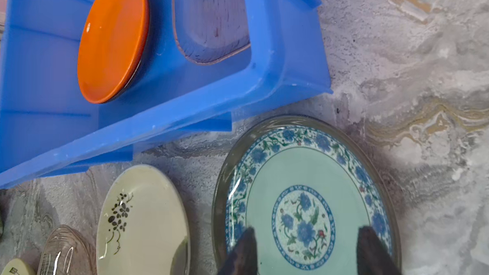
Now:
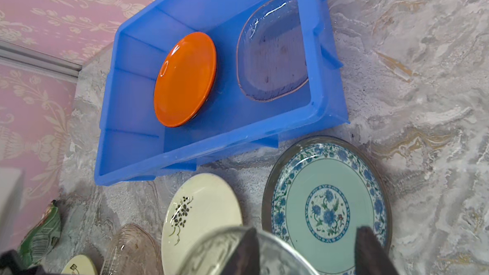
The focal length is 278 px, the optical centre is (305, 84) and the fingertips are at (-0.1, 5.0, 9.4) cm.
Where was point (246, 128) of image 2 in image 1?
[172, 104]
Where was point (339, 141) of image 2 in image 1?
[317, 123]
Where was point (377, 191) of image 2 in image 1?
[376, 200]
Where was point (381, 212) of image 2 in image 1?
[383, 232]
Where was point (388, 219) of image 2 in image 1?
[394, 247]
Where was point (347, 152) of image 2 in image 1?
[330, 139]
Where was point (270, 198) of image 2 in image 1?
[222, 202]
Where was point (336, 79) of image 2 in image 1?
[309, 25]
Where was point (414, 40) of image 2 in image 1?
out of view
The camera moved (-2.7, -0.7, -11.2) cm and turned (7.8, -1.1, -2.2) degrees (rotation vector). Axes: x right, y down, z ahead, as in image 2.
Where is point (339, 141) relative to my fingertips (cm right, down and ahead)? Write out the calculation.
In image 1: (317, 123)
Lens distortion: small, but non-square pixels can throw off triangulation
Depth by eye ≈ 30.0 cm
Right of the camera ≈ 3.6 cm
Down from the camera ≈ 5.7 cm
Offset = (right, down, depth) − fingertips = (3.6, 5.7, 30.0) − (-0.1, 5.0, 9.4) = (3.7, 0.7, 20.6) cm
Between the fingers? no
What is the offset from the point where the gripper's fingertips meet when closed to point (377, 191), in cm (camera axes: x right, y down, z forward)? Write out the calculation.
In image 1: (376, 200)
Lens distortion: small
With the camera's turn undone = (376, 200) rotated by (-7.8, 1.1, 2.2) degrees = (381, 251)
Disparity in y = 251 − 191 = 60 px
Pixels from centre = 251 − 84 = 167 px
Depth = (focal length × move down − pixels from centre × move ahead) / disparity = (278 × (-0.7) − 167 × (-11.2)) / 60 = (-194.6 − (-1870.4)) / 60 = 1675.8 / 60 = 27.9 cm
Right of the camera ≈ 7.2 cm
Down from the camera ≈ 10.0 cm
Offset = (right, down, depth) − fingertips = (7.2, 10.0, 27.9) − (-0.1, 5.0, 9.4) = (7.3, 5.0, 18.5) cm
Between the fingers? no
